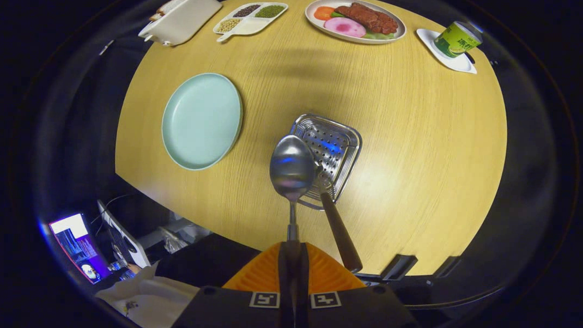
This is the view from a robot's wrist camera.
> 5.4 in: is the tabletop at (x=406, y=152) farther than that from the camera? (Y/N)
Y
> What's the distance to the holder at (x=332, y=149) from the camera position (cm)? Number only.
26.1
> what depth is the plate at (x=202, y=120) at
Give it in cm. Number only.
30.5
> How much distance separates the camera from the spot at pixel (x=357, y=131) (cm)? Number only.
25.1
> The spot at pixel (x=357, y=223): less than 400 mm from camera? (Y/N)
Y
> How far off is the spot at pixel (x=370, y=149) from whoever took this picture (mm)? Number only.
255
